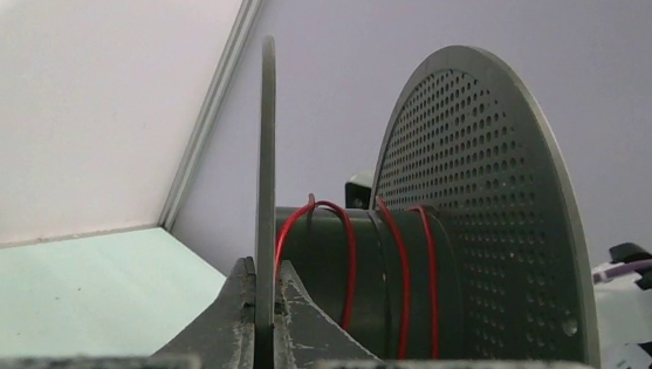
### Let me know how far beyond point (x=303, y=308) the spool seen at (x=474, y=220) sits along the viewing direction. In centimetres, please.
5.2

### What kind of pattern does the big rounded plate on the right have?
It is covered in rows of small round holes.

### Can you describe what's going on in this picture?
A dark cylinder with a large rounded plate at its end sits in front of the camera, with a thin grey upright piece and angled grey parts in the foreground. Pale walls and a light, slightly greenish surface surround it, and part of some white and black equipment shows at the right edge.

### Which one is deeper in the image, point (x=460, y=192) or point (x=222, y=111)?
point (x=222, y=111)

### Give the 3D distance separating point (x=460, y=192) and the spool seen at (x=474, y=220). In centimetres, please.
1.4

### Point (x=88, y=80) vs point (x=555, y=346): is the first one farther from the camera? (Y/N)
Y

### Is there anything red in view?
Yes, there are red wire-like strands around the dark cylinder.

